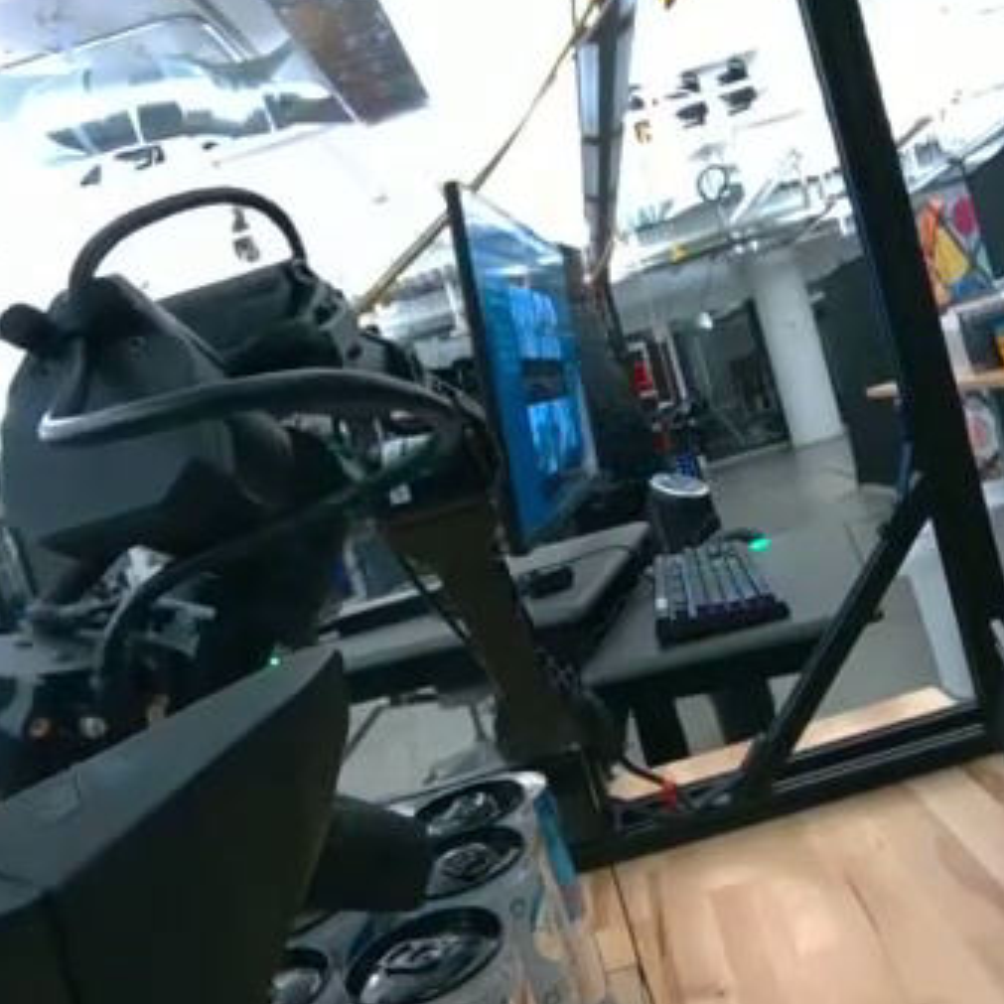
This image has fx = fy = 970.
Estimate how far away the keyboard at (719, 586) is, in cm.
126.9
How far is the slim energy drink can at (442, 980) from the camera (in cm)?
32.1
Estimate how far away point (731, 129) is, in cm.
501.8
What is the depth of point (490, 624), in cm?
67.0
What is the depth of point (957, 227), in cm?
404.1
